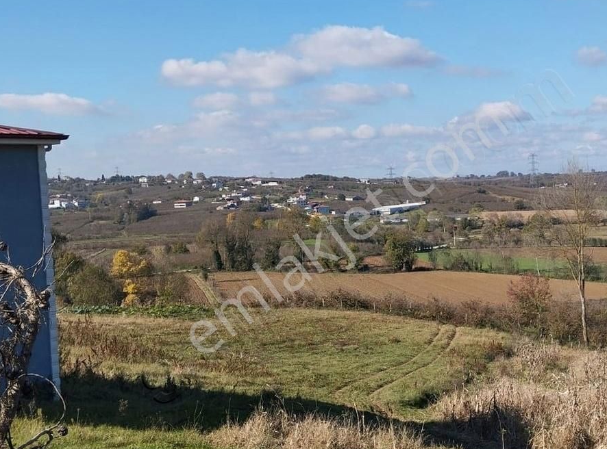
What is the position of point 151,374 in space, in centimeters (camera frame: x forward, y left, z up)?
(1506, 293, -291)

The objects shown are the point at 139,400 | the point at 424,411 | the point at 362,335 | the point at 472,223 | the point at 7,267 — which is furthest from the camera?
the point at 472,223

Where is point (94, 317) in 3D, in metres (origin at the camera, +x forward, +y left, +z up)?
(26.96, 7.19, -3.24)

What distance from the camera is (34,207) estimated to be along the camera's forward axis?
39.3 feet

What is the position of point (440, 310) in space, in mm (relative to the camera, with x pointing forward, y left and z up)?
(32019, -5786, -3642)

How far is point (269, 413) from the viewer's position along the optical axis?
1144cm

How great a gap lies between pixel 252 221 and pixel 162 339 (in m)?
23.2

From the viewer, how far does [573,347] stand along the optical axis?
25279 mm

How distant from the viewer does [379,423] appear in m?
11.9

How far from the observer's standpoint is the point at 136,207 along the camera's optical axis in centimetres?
5664

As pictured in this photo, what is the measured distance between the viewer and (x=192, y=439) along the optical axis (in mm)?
9872

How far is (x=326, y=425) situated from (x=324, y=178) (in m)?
59.7

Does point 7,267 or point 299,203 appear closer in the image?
point 7,267

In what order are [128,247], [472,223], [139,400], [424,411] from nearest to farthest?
[139,400] → [424,411] → [128,247] → [472,223]

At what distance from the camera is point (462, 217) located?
5313cm

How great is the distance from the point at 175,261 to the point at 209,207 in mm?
18808

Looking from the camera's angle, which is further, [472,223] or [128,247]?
[472,223]

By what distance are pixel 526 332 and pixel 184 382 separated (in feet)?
58.3

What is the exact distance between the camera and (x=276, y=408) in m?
12.7

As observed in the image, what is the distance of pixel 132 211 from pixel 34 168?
43.7m

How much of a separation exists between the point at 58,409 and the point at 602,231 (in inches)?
1678

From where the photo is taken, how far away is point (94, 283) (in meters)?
33.4

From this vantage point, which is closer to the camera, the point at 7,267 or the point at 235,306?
the point at 7,267
